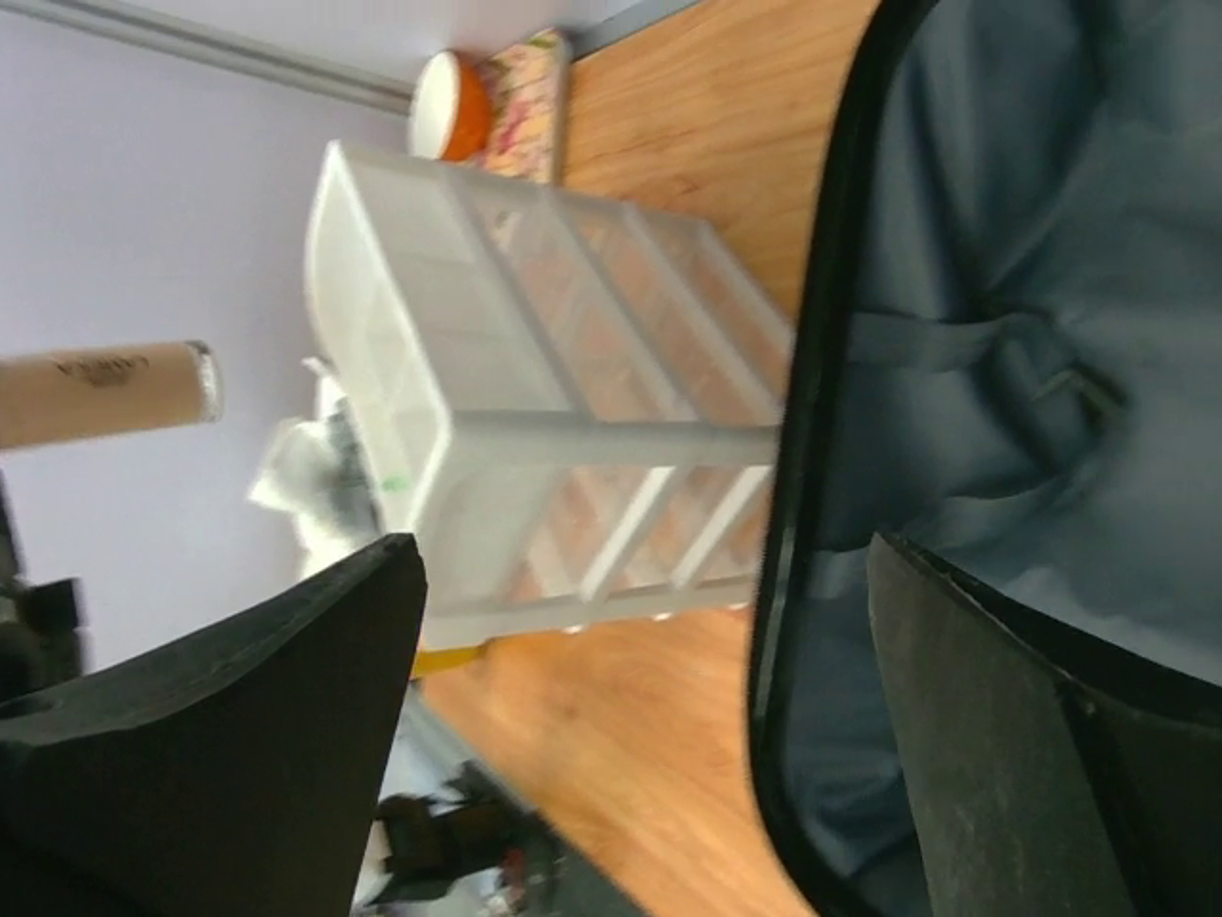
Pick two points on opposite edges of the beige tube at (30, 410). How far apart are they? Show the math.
Actual size ≈ 2.8 cm
Opposite edges: (26, 356), (34, 443)
Size in the image = √((34 - 26)² + (443 - 356)²) = 87 px
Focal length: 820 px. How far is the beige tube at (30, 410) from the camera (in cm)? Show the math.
Depth = focal length × actual size / size in the image = 820 × 2.8 / 87 = 26.4 cm
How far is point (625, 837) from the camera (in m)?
0.670
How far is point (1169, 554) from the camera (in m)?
0.333
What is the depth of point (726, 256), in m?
0.565
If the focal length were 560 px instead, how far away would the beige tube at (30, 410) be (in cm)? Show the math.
Depth = focal length × actual size / size in the image = 560 × 2.8 / 87 = 18.0 cm
